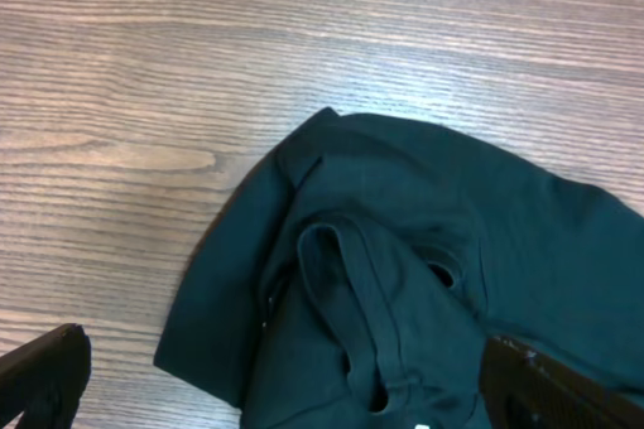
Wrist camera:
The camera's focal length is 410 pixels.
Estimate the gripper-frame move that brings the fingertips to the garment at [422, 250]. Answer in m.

right: 0.090 meters; down: 0.077 meters; forward: 0.161 meters

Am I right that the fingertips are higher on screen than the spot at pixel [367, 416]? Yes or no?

yes

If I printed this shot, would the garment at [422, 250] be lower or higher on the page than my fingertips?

higher

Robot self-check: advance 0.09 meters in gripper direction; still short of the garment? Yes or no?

yes

